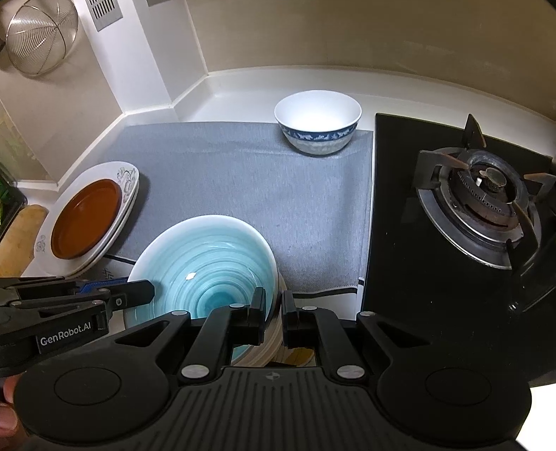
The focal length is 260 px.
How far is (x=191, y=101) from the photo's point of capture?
48.9cm

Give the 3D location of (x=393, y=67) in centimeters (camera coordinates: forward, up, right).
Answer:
(40.8, 30.7, 22.4)

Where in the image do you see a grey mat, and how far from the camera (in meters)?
[248,180], 0.343 meters

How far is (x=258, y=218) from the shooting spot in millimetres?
302

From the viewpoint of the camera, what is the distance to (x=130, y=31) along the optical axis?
1.042 feet

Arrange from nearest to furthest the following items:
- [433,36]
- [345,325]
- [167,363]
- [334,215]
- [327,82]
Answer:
[167,363], [345,325], [334,215], [433,36], [327,82]

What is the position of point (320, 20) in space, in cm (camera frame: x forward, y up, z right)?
(37.6, 38.0, 8.1)

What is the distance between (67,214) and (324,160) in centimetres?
42.7

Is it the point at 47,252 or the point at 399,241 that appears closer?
the point at 399,241

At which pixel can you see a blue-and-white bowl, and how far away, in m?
(318,120), 0.369 m

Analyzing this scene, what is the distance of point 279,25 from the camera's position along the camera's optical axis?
1.320 feet

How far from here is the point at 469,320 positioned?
0.191 metres

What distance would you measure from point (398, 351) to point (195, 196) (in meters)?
0.325

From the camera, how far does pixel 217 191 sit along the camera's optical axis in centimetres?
34.1

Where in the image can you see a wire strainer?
(42, 36)

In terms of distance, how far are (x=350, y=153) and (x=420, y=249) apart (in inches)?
6.33

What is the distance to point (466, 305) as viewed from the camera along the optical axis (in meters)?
0.200

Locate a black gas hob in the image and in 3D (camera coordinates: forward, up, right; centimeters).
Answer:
(485, 205), at (22.8, 2.4, 23.3)

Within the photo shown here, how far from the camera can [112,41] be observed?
0.333m

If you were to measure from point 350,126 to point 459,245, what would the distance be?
19.1cm

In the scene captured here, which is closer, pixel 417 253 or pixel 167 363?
pixel 167 363
